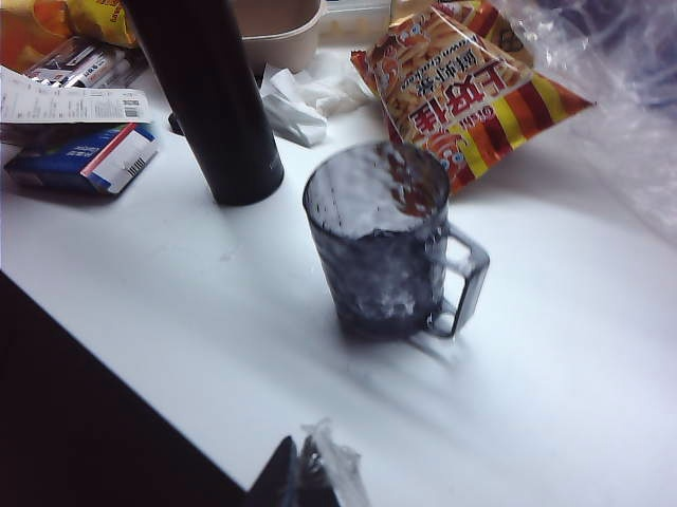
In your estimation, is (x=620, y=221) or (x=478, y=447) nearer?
(x=478, y=447)

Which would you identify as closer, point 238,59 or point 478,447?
point 478,447

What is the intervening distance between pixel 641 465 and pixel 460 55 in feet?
0.957

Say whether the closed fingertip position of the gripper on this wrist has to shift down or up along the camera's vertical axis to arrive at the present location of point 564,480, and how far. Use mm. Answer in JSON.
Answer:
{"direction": "down", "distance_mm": 75}

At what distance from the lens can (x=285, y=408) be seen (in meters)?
0.281

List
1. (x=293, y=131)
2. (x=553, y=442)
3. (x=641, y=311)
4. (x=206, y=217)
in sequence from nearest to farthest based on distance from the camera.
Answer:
(x=553, y=442) → (x=641, y=311) → (x=206, y=217) → (x=293, y=131)

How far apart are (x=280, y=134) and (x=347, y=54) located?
0.148 meters

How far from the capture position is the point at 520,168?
0.386 meters

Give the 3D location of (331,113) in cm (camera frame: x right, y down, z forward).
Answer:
(-1.3, -13.5, 46.8)

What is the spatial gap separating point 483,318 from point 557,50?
0.191 metres

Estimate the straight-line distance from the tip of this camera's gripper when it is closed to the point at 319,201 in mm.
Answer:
190

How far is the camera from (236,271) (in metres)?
0.356

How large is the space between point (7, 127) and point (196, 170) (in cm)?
21.2

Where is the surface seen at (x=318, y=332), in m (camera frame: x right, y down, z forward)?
(-0.017, 0.052, 0.312)

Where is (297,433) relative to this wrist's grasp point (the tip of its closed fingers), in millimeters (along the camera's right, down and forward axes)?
(-17, 65, 175)

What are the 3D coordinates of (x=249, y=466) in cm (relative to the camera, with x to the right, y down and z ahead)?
(-5.2, 11.7, 26.3)

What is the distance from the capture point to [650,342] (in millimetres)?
277

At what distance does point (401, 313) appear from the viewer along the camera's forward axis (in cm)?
27.7

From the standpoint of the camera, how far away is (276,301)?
33.3 cm

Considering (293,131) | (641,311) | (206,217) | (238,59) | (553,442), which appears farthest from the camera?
(293,131)

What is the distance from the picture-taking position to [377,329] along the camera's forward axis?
292 mm

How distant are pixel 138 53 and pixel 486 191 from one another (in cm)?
46.3

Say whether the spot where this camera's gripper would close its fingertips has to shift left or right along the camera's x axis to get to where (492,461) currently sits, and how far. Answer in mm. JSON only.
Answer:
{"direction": "right", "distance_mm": 84}

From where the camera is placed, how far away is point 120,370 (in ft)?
1.032

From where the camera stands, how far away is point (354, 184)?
0.956 ft

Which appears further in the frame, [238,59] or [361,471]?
[238,59]

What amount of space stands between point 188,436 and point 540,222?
0.272 meters
